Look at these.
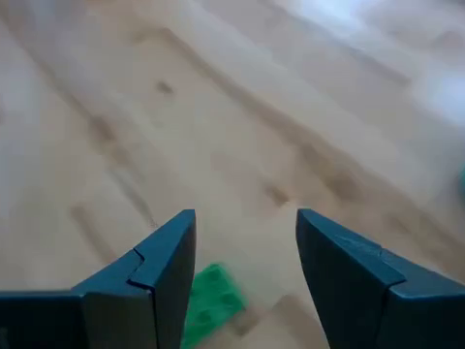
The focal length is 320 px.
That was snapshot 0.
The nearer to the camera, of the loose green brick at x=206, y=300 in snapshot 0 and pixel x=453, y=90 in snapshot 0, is the loose green brick at x=206, y=300 in snapshot 0.
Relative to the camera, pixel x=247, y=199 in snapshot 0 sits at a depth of 0.233 m.
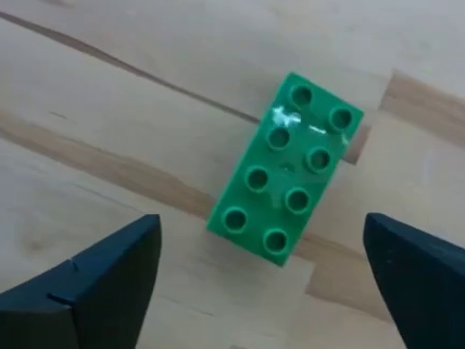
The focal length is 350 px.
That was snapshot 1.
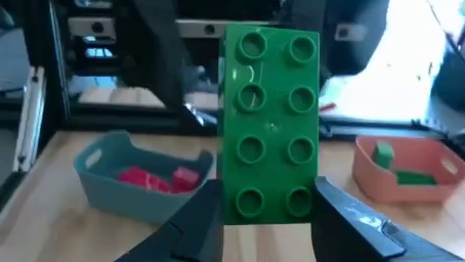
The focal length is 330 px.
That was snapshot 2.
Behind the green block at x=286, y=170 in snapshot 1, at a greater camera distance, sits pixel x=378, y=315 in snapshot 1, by 0.026 m.
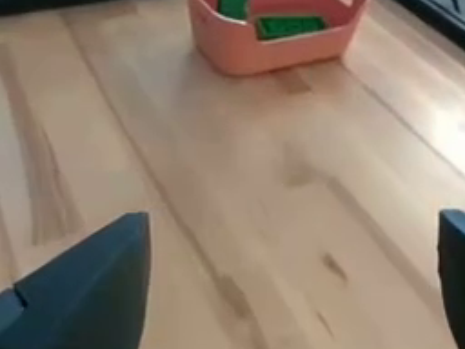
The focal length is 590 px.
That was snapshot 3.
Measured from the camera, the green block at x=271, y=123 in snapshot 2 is 0.104 m away.
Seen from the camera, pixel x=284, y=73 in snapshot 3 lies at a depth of 0.515 m.
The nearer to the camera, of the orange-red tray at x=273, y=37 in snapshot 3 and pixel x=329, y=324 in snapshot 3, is pixel x=329, y=324 in snapshot 3.
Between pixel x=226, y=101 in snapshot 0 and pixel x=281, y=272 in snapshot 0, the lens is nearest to pixel x=281, y=272 in snapshot 0.
